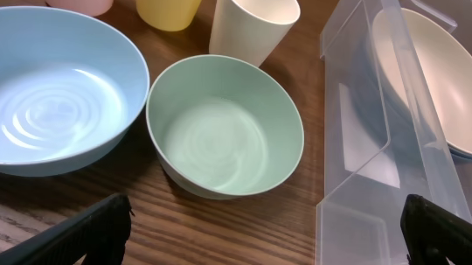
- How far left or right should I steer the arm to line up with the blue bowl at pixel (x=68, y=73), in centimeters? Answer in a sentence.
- Lining my fingers up with the blue bowl at pixel (x=68, y=73) takes a sideways move of 15.5cm left.
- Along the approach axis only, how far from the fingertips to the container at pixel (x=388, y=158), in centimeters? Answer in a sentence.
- Looking down the gripper's axis, the fingertips are behind the container at pixel (x=388, y=158) by 7.0cm.
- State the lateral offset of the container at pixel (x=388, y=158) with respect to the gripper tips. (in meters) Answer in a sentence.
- The horizontal offset in the image from the tool tip to the container at pixel (x=388, y=158) is 0.073m right.
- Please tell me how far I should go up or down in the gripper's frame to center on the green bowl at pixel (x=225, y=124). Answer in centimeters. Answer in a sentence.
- In the gripper's own frame, the vertical correction needed to align with the green bowl at pixel (x=225, y=124) is 5.2cm down.
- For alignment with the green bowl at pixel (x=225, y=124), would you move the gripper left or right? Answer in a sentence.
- Compared with the jaws, the green bowl at pixel (x=225, y=124) is off to the left.
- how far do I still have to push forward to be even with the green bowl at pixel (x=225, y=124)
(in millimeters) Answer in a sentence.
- In the pointing direction, the distance still to close between the jaws and the green bowl at pixel (x=225, y=124) is 150mm.
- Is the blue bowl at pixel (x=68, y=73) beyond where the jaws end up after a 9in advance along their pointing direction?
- No.
